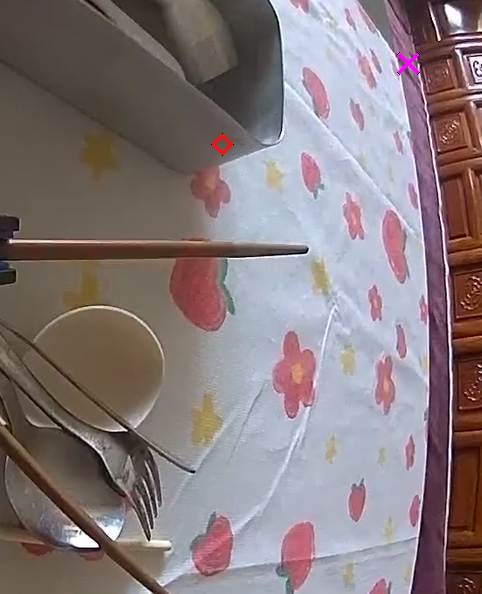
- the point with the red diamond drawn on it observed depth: 26 cm
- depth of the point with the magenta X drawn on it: 140 cm
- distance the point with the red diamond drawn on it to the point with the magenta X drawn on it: 138 cm
